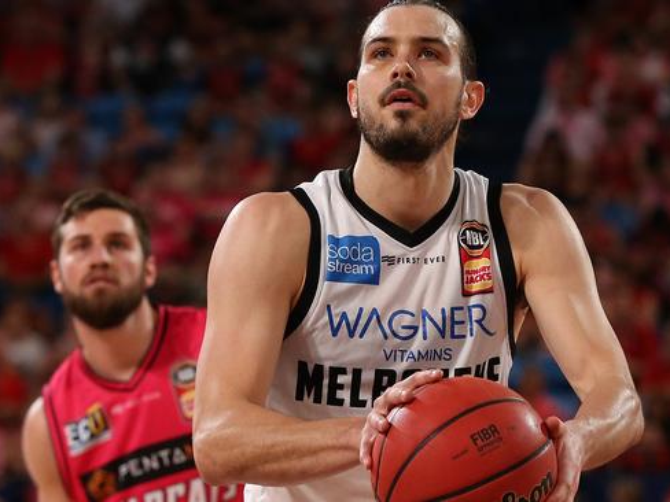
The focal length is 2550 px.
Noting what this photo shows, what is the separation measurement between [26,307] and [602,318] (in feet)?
44.8

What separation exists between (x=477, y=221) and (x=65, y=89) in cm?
1918

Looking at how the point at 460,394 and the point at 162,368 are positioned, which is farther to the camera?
the point at 162,368

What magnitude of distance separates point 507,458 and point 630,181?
616 inches

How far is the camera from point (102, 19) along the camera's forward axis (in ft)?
88.3

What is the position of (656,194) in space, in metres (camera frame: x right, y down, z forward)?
(2.58, -0.46, 20.42)

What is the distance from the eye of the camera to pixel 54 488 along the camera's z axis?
9.25 metres

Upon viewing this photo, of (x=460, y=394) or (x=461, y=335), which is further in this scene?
(x=461, y=335)

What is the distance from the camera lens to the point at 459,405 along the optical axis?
18.2 ft

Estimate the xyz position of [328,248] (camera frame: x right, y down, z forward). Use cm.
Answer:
(-2, -1, 689)

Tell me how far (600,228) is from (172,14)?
837cm

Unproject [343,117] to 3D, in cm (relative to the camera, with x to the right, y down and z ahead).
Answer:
(8, -123, 2338)

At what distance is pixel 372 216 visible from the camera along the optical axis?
279 inches

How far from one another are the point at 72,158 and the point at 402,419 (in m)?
17.8

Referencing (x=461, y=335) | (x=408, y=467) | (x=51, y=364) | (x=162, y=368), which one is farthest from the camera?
(x=51, y=364)

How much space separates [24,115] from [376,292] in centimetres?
1832

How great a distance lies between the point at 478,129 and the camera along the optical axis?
25.5m

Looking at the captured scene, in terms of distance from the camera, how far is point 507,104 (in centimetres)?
2599

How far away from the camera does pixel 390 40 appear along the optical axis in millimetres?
6940

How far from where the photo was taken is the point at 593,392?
642 centimetres

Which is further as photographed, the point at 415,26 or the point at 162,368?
the point at 162,368

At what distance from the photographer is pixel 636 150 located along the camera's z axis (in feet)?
68.9

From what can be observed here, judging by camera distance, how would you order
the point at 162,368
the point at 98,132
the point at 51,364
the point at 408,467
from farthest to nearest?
the point at 98,132 → the point at 51,364 → the point at 162,368 → the point at 408,467
